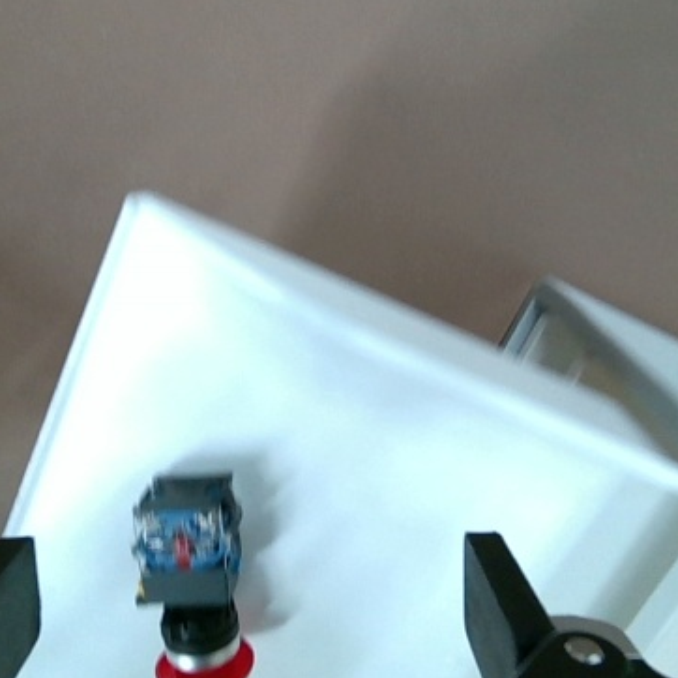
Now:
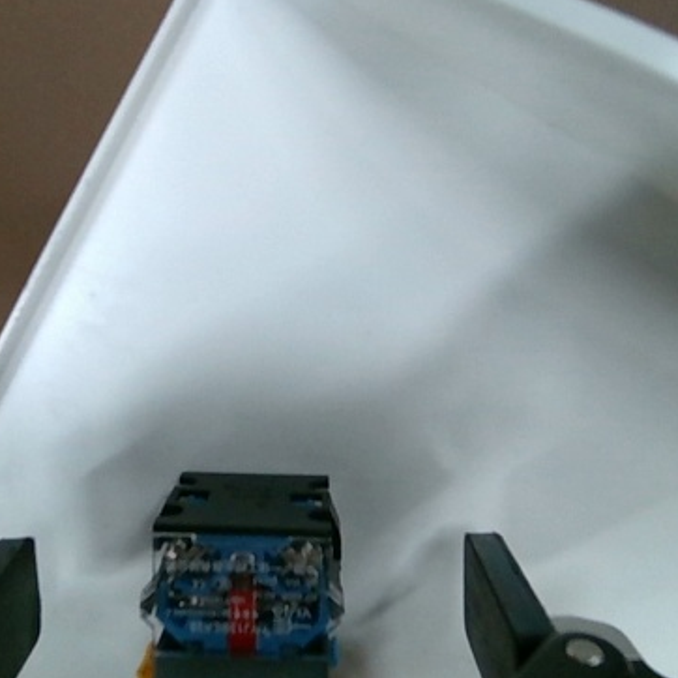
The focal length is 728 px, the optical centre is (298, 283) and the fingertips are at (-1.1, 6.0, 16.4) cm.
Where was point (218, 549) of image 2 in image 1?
[167, 518]
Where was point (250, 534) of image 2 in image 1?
[183, 510]
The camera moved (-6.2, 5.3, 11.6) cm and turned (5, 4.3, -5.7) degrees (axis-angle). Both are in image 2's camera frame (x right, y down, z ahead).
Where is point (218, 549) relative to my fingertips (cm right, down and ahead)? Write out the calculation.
Same point in image 1: (167, 518)
Lens distortion: small
Without the rotation = (167, 518) rotated by (-5, -4.3, 5.7) degrees = (77, 577)
Shift in x = 77 - 218 = -141 px
Pixels from centre = 77 - 298 = -221 px
Depth = (focal length * move right - pixels from centre * move ahead) / shift = (728 * (-6.2) - (-221) * 11.6) / (-141) = (-4513.6 - (-2563.6)) / (-141) = -1950 / (-141) = 13.8 cm
Right of the camera = (x - centre x) * depth / focal length = (218 - 298) * 13.8 / 728 = -1.5 cm
Down from the camera = (y - centre y) * depth / focal length = (549 - 283) * 13.8 / 728 = 5.0 cm
From the fingertips = (right, down, depth) - fingertips = (-1.5, 5.0, 13.8) - (-1.1, 6.0, 16.4) = (-0.4, -1.0, -2.6) cm
Would the fingertips close on that exact spot? maybe
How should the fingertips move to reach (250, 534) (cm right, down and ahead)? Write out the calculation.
Same point in image 1: (183, 510)
Lens distortion: small
Without the rotation = (183, 510) rotated by (-5, -4.3, 5.7) degrees = (95, 570)
Shift in x = 95 - 250 = -155 px
Pixels from centre = 95 - 298 = -203 px
Depth = (focal length * move right - pixels from centre * move ahead) / shift = (728 * (-6.2) - (-203) * 11.6) / (-155) = (-4513.6 - (-2354.8)) / (-155) = -2158.8 / (-155) = 13.9 cm
Right of the camera = (x - centre x) * depth / focal length = (250 - 298) * 13.9 / 728 = -0.9 cm
Down from the camera = (y - centre y) * depth / focal length = (534 - 283) * 13.9 / 728 = 4.8 cm
From the fingertips = (right, down, depth) - fingertips = (-0.9, 4.8, 13.9) - (-1.1, 6.0, 16.4) = (0.2, -1.2, -2.5) cm
Would the fingertips close on that exact spot? maybe
